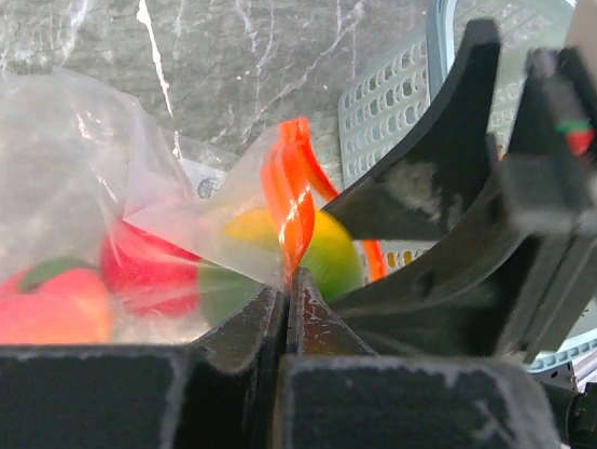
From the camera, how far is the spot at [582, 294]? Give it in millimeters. 116 mm
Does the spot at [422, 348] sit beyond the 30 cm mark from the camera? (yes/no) No
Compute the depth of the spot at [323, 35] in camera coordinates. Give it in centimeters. 43.8 cm
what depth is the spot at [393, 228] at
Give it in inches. 8.0 in
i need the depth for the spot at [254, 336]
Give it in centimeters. 8.6 cm
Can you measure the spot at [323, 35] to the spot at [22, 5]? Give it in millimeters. 264 mm
